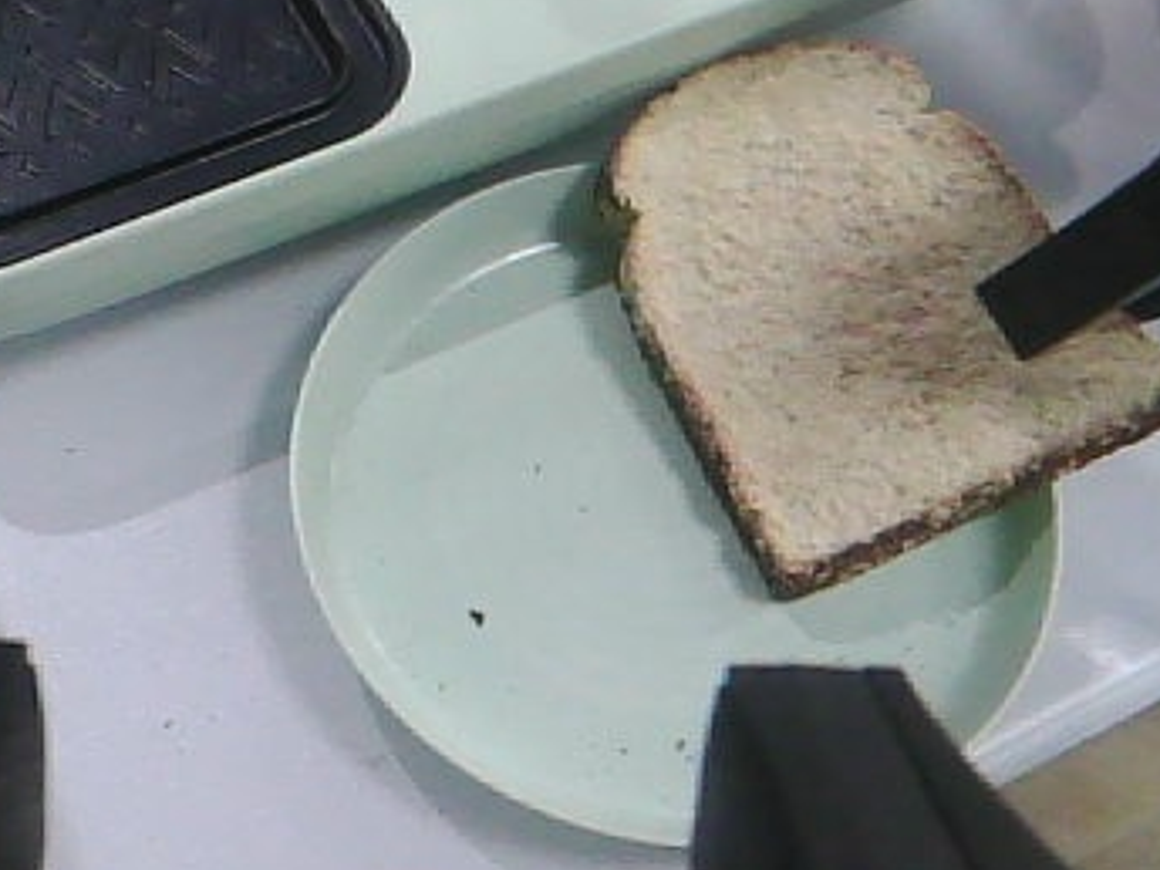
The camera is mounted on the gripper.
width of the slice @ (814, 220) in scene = 11 cm
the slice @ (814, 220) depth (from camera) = 44 cm
